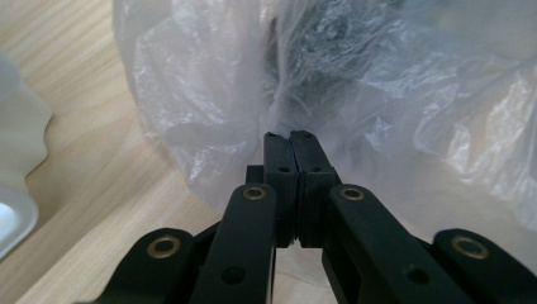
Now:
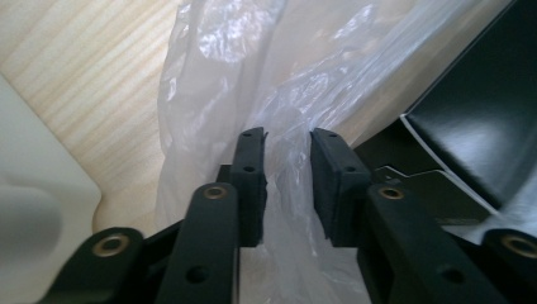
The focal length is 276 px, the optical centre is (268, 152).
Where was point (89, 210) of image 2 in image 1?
[41, 123]
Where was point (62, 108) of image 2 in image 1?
[12, 46]
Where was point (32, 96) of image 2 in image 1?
out of view
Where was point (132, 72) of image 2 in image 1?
[78, 20]
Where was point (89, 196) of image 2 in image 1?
[40, 110]
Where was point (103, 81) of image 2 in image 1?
[51, 26]
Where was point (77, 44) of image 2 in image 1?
out of view
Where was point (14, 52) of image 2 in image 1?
out of view
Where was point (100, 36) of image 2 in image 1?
out of view
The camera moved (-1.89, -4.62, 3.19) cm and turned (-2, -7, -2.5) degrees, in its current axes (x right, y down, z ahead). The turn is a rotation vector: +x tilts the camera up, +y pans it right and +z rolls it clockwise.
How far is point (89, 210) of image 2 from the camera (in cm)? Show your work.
Match in image 1: (41, 123)
Lens distortion: small
Corrected for the turn = (41, 123) rotated by (2, 7, 2.5) degrees = (93, 108)
Disparity in y = 108 - 210 = -102 px
Pixels from centre = 108 - 152 = -44 px
Depth = (focal length * move down - pixels from centre * move ahead) / disparity = (276 * (-4.62) - (-44) * 3.19) / (-102) = (-1275.12 - (-140.36)) / (-102) = -1134.76 / (-102) = 11.1 cm
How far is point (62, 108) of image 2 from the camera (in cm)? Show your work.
Match in image 1: (12, 46)
Lens distortion: small
Corrected for the turn = (12, 46) rotated by (2, 7, 2.5) degrees = (70, 36)
Disparity in y = 36 - 108 = -72 px
Pixels from centre = 36 - 152 = -116 px
Depth = (focal length * move down - pixels from centre * move ahead) / disparity = (276 * (-4.62) - (-116) * 3.19) / (-72) = (-1275.12 - (-370.04)) / (-72) = -905.08 / (-72) = 12.6 cm
